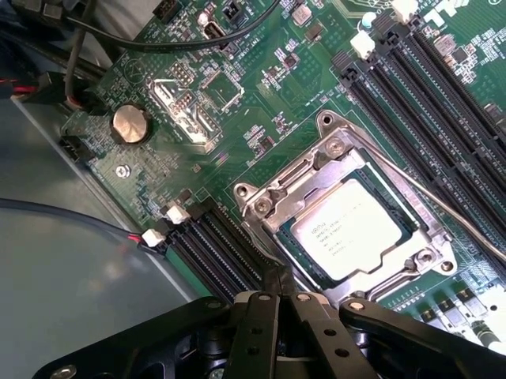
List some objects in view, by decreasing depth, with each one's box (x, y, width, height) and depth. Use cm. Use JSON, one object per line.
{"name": "silver screw", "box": [115, 165, 16, 13], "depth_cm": 17.5}
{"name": "black memory slot", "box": [172, 237, 62, 66], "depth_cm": 17.5}
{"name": "black cable", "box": [0, 23, 106, 59], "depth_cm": 17.3}
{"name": "black memory slot", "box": [182, 228, 62, 66], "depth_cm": 17.3}
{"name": "black memory slot", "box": [194, 222, 65, 69], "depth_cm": 17.1}
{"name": "green motherboard", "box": [62, 0, 444, 317], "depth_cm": 15.3}
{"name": "silver computer processor", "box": [234, 111, 223, 193], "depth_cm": 15.0}
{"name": "silver screw", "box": [326, 138, 20, 18], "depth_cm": 14.5}
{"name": "black memory slot", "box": [368, 68, 136, 168], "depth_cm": 14.0}
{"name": "black cable", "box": [65, 0, 32, 103], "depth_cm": 13.8}
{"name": "black memory slot", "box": [386, 49, 120, 150], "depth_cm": 13.5}
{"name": "black memory slot", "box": [404, 32, 102, 130], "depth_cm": 13.4}
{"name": "black cable", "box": [66, 0, 215, 54], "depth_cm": 13.0}
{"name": "silver screw", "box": [349, 302, 15, 9], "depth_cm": 10.3}

